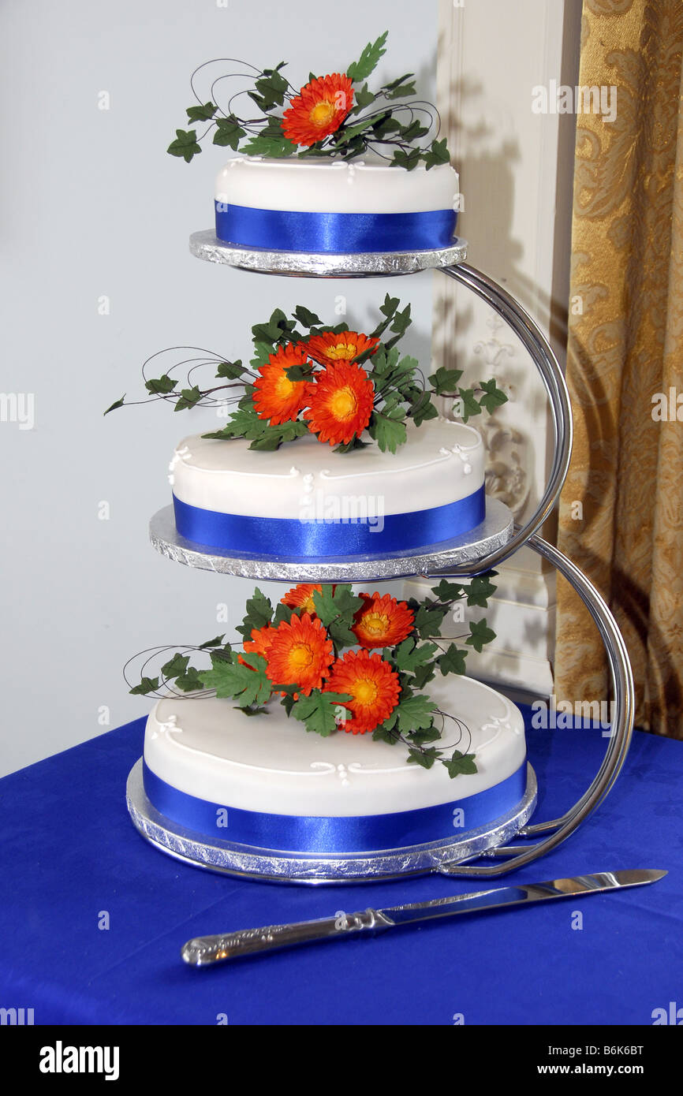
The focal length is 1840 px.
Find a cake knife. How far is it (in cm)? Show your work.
Position in the image: (401, 914)
Edge pixels: (181, 953), (665, 871)
Size in pixels = sqrt((665 - 181)**2 + (953 - 871)**2) = 491 px
Actual size ~ 33.5 cm
Depth = focal length * actual size / size in pixels = 1840 * 33.5 / 491 = 125.5 cm
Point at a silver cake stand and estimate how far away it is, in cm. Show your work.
Position in the image: (427, 564)
Edge pixels: (409, 871), (418, 253)
Size in pixels = sqrt((418 - 409)**2 + (871 - 253)**2) = 618 px
Actual size ~ 45.0 cm
Depth = focal length * actual size / size in pixels = 1840 * 45.0 / 618 = 134.0 cm
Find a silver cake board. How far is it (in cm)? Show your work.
Position in the image: (320, 866)
Edge pixels: (143, 836), (505, 843)
Size in pixels = sqrt((505 - 143)**2 + (843 - 836)**2) = 362 px
Actual size ~ 26.1 cm
Depth = focal length * actual size / size in pixels = 1840 * 26.1 / 362 = 132.7 cm
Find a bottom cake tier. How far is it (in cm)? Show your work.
Position in the image: (326, 789)
Edge pixels: (128, 792), (533, 789)
Size in pixels = sqrt((533 - 128)**2 + (792 - 789)**2) = 405 px
Actual size ~ 29.4 cm
Depth = focal length * actual size / size in pixels = 1840 * 29.4 / 405 = 133.6 cm
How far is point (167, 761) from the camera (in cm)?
135.9
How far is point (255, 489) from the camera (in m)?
1.300
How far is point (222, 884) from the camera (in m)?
1.318
